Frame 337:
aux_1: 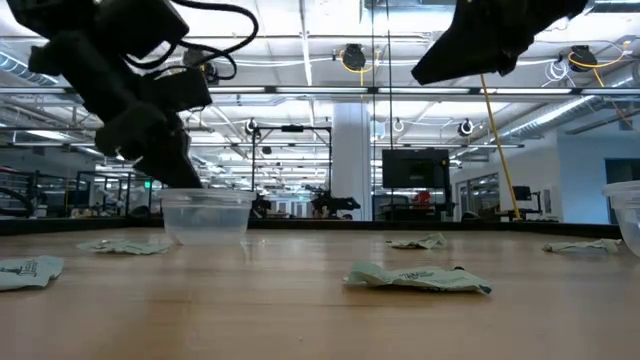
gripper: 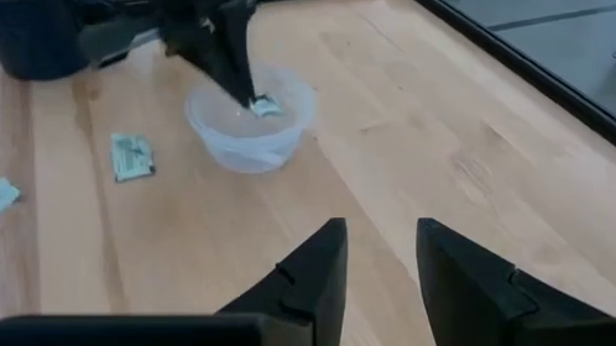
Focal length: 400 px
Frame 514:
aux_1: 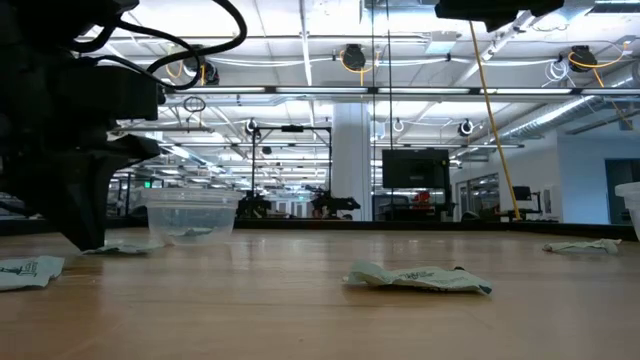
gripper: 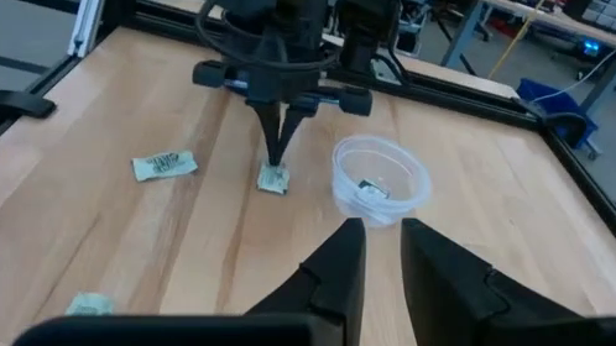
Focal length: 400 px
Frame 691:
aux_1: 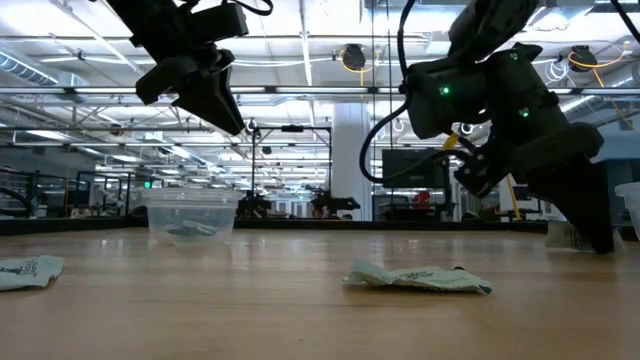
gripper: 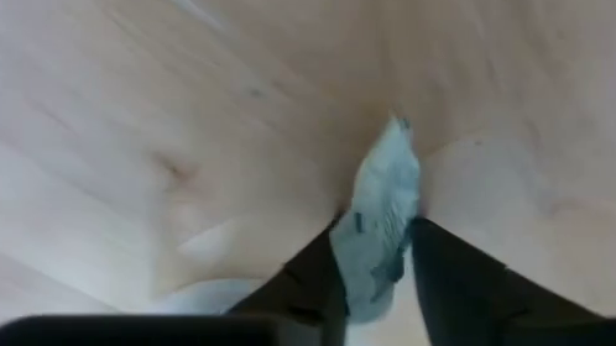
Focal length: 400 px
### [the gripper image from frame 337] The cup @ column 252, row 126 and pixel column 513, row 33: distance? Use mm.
From the cup @ column 252, row 126 to pixel column 513, row 33 it is 2624 mm.

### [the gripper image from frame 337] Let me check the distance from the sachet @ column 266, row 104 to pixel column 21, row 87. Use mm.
The segment joining the sachet @ column 266, row 104 and pixel column 21, row 87 has a length of 257 mm.

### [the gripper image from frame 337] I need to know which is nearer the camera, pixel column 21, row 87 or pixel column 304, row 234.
Out of pixel column 21, row 87 and pixel column 304, row 234, closest to the camera is pixel column 304, row 234.

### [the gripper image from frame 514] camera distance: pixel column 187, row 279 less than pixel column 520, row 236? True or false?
True

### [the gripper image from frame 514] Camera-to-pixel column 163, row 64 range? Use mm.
The camera's distance to pixel column 163, row 64 comes out to 546 mm.

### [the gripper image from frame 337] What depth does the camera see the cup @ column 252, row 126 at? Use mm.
The cup @ column 252, row 126 sits 381 mm from the camera.

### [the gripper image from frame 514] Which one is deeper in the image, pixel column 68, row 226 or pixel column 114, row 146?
Comparing pixel column 114, row 146 with pixel column 68, row 226, the object at greater depth is pixel column 114, row 146.

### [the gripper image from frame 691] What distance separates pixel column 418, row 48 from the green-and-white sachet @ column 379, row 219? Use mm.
Taking depth into account, pixel column 418, row 48 and the green-and-white sachet @ column 379, row 219 are 38 mm apart.

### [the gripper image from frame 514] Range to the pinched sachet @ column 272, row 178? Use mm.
The camera's distance to the pinched sachet @ column 272, row 178 comes out to 429 mm.

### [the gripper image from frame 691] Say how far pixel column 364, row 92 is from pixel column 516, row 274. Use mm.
The direct distance between pixel column 364, row 92 and pixel column 516, row 274 works out to 44 mm.

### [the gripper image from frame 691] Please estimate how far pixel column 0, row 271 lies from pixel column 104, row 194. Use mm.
The actual distance between pixel column 0, row 271 and pixel column 104, row 194 is close to 58 mm.

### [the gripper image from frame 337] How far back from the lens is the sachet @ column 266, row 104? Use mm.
The sachet @ column 266, row 104 sits 380 mm from the camera.

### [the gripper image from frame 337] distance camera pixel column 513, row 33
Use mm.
Pixel column 513, row 33 sits 2444 mm from the camera.

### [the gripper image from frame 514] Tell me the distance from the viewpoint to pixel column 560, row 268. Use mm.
From where the picture was taken, pixel column 560, row 268 is about 433 mm away.

